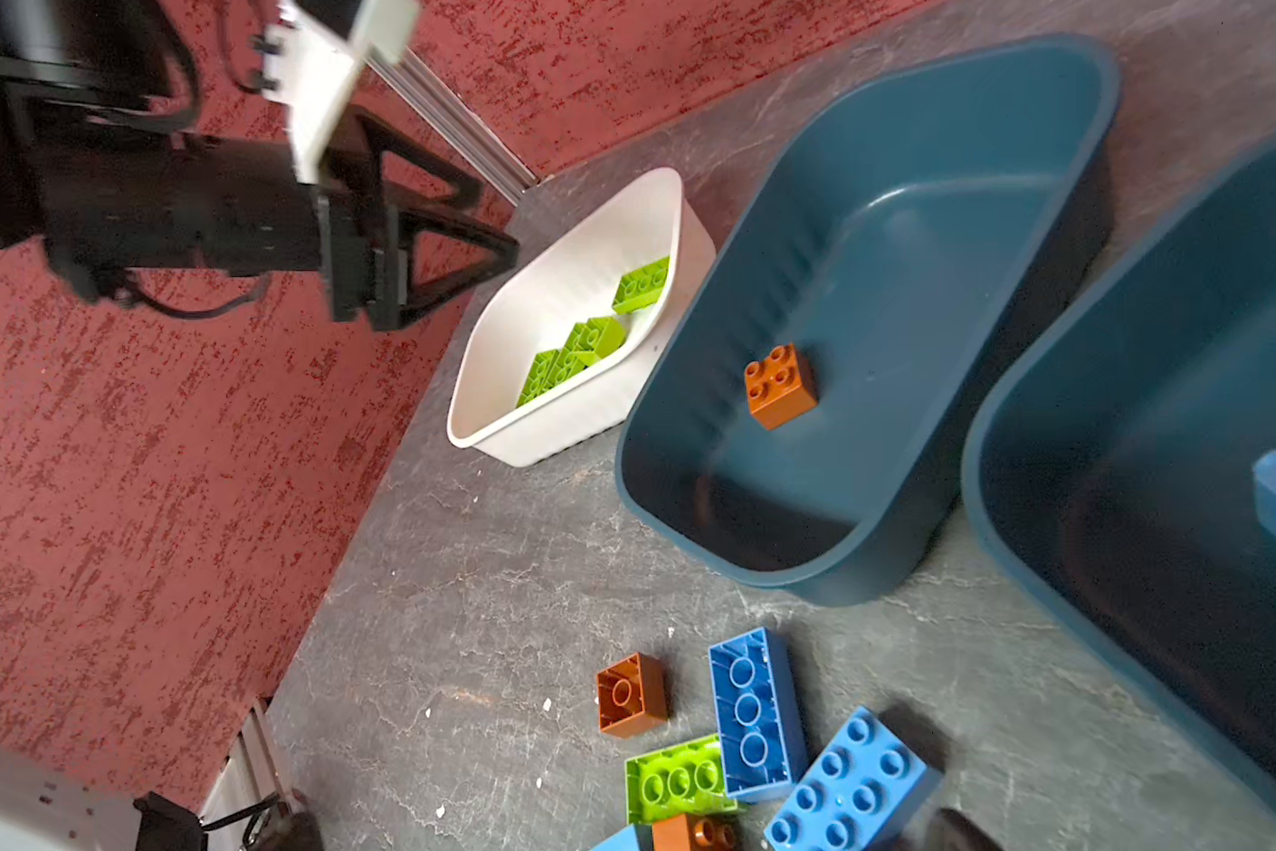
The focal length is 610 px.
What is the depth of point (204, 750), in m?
0.743
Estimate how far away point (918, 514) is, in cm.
23.6
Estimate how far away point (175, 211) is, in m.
0.273
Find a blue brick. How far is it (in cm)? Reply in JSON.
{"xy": [866, 785], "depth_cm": 22.4}
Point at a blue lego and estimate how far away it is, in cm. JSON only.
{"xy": [751, 664], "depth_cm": 27.8}
